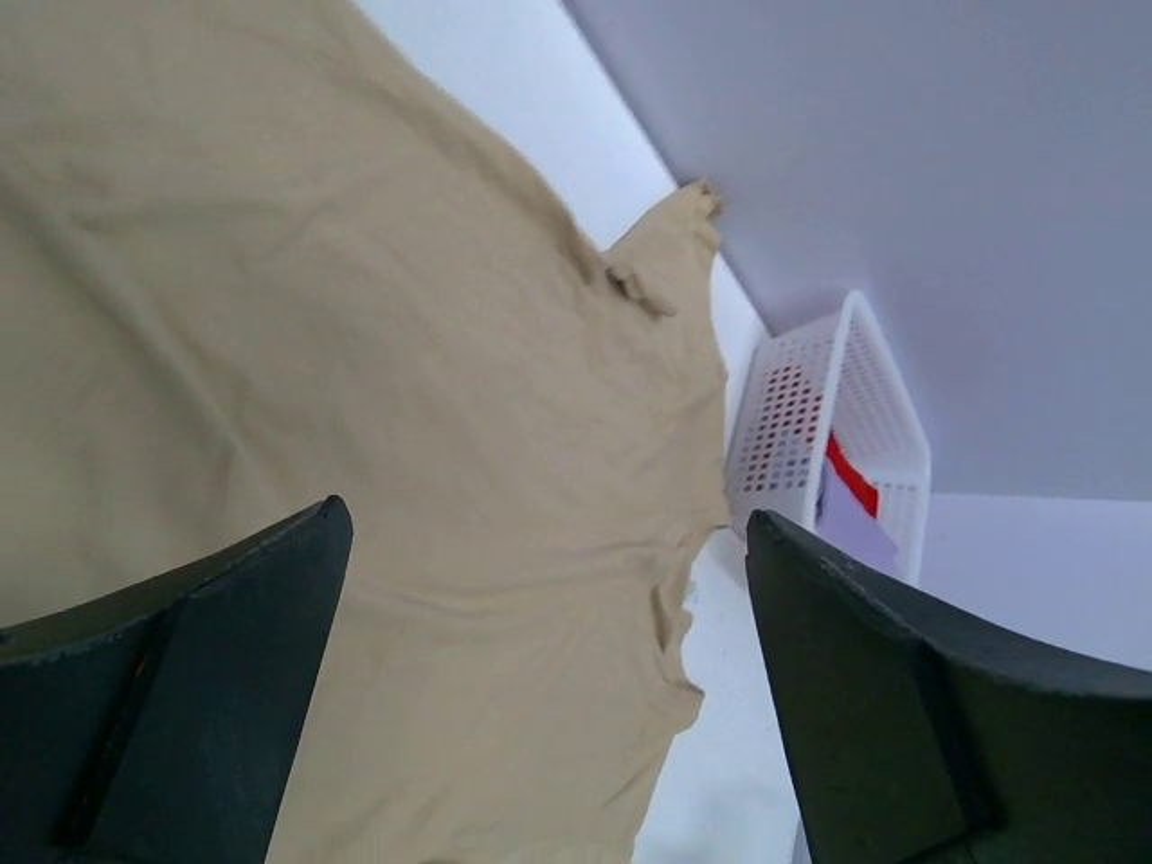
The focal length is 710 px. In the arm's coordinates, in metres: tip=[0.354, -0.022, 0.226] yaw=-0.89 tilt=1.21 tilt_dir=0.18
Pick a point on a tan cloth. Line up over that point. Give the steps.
Tan cloth: at (294, 287)
Where the gripper would land: (143, 504)
Offset right in the picture ≈ 0.059 m
Offset up in the picture ≈ 0.103 m
Picture right, in the arm's axes = (cos(yaw), sin(yaw)) = (cos(-0.89), sin(-0.89)) = (0.629, -0.777)
Picture up, in the arm's axes = (-sin(yaw), cos(yaw)) = (0.777, 0.629)
Move = offset right × picture right + offset up × picture up = 0.059 × (0.629, -0.777) + 0.103 × (0.777, 0.629) = (0.117, 0.019) m
Goal = tip + move = (0.354, -0.022) + (0.117, 0.019) = (0.471, -0.003) m
Length of the move = √(0.117² + 0.019²) = 0.119 m
Lined up already (within 0.02 m)? 0.119 ≥ 0.02, so no
